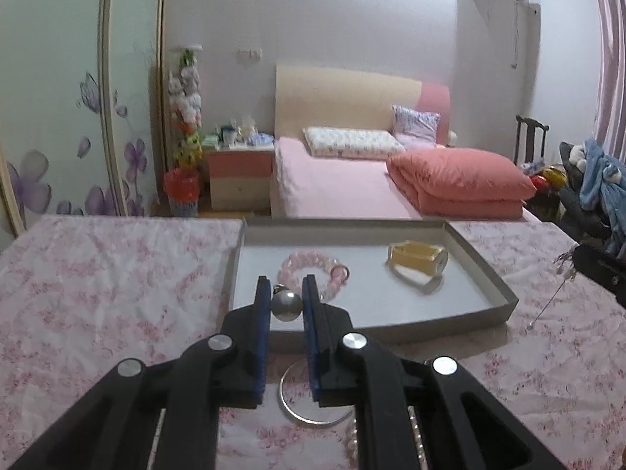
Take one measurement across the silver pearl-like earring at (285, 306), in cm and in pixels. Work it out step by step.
Physical size ≈ 1.4 cm
Edges: (283, 321), (289, 289)
Apparent size = √((289 - 283)² + (321 - 289)²) = 33 px
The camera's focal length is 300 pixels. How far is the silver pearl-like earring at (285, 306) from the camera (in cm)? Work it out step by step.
Distance = focal length × physical size / apparent size = 300 × 1.4 / 33 = 12.7 cm
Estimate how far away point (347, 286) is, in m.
0.347
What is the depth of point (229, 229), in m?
0.457
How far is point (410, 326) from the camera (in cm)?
24.7
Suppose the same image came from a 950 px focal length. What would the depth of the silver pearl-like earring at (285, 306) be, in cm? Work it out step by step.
Distance = focal length × physical size / apparent size = 950 × 1.4 / 33 = 40.3 cm
